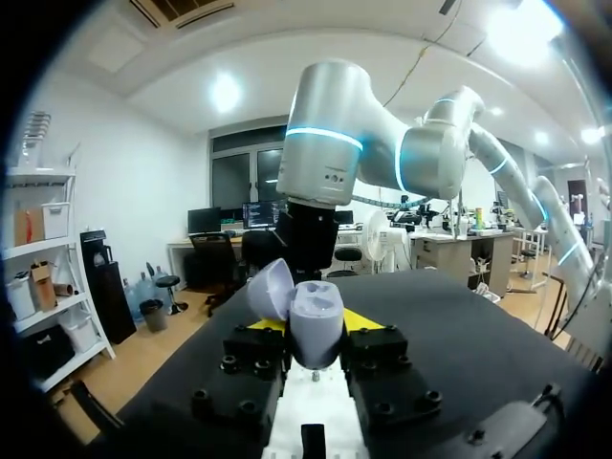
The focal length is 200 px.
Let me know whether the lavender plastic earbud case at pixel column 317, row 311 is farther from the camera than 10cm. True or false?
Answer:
False.
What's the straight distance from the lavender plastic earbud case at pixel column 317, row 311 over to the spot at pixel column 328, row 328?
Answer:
Somewhere around 0.9cm.
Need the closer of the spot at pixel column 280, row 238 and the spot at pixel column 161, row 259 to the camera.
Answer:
The spot at pixel column 280, row 238.
